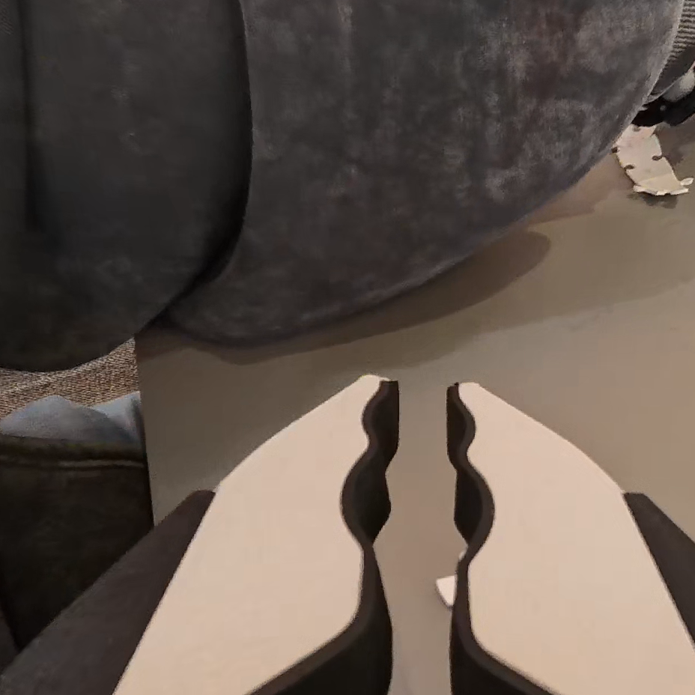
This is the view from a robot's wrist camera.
Question: How far back from the lens is the spot at pixel (686, 34)? In centimetres, please. Format: JSON
Answer: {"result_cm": 27.3}

Question: Roughly how far is the spot at pixel (391, 280) from the spot at pixel (389, 580) in the actual scene? In centimetres, please. Format: JSON
Answer: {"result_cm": 14.0}

Question: From where this photo was taken, how far away is the spot at pixel (389, 580)? In centimetres, please. Format: JSON
Answer: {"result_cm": 21.2}

Question: The spot at pixel (565, 651) is how far from the camera? In centimetres, please. Format: JSON
Answer: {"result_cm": 6.3}

